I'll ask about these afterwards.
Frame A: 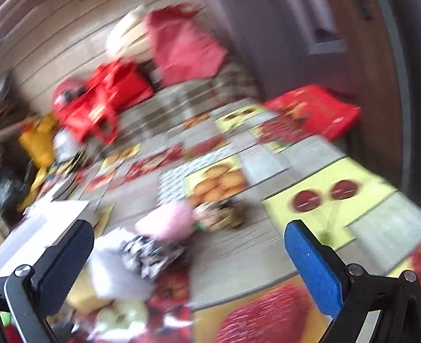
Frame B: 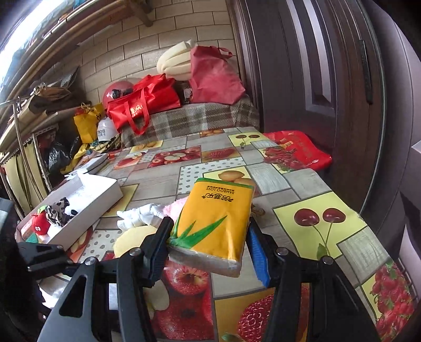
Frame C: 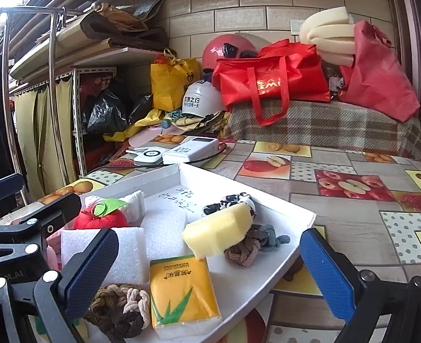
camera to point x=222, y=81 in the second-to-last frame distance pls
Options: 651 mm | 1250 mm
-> 651 mm
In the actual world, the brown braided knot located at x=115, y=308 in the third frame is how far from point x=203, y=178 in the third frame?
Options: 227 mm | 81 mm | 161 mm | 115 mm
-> 227 mm
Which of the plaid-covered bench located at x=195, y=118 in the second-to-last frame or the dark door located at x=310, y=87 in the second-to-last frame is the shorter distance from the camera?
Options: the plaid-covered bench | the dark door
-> the dark door
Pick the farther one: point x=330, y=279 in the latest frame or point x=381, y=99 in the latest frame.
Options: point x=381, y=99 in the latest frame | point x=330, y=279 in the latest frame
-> point x=381, y=99 in the latest frame
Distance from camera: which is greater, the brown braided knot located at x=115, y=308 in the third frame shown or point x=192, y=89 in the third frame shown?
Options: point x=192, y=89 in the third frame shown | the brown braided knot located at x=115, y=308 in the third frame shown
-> point x=192, y=89 in the third frame shown
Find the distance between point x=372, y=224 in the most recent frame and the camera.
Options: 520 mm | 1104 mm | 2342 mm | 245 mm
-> 245 mm
